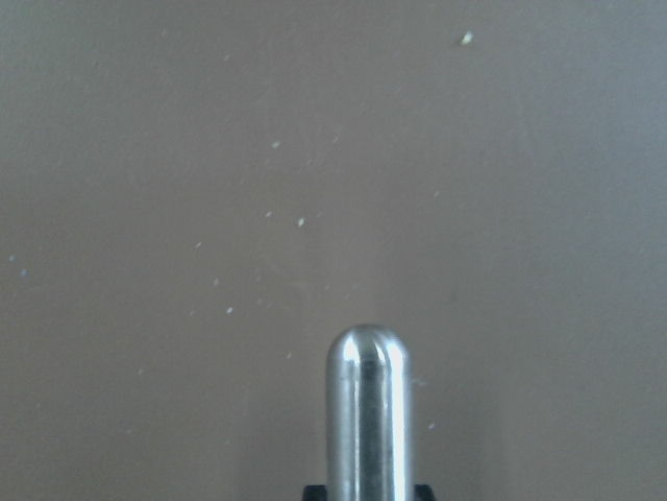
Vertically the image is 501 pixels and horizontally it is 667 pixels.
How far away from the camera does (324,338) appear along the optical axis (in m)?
0.200

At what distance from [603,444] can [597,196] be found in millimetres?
105

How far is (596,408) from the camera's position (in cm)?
20.4

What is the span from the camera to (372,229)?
20.5 cm

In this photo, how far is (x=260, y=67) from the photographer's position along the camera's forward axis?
20.7 centimetres

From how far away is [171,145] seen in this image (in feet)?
0.663

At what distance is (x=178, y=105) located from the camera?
8.02 inches

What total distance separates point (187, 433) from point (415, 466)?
93 millimetres

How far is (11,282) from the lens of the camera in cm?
19.3

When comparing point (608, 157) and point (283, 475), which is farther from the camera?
point (608, 157)

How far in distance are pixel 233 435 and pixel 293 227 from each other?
0.287 feet

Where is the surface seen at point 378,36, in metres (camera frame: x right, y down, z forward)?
(0.020, -0.095, 0.212)

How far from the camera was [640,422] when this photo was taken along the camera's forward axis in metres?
0.205

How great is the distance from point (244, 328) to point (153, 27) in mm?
133

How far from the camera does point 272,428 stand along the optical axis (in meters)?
0.195

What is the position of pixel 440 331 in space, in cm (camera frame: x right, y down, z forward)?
(4.4, 3.3, 20.3)

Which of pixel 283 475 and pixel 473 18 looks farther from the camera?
pixel 473 18

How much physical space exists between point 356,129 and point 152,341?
12.2 cm

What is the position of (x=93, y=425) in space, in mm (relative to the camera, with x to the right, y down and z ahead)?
(-95, 68, 191)

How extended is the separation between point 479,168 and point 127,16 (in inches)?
6.45
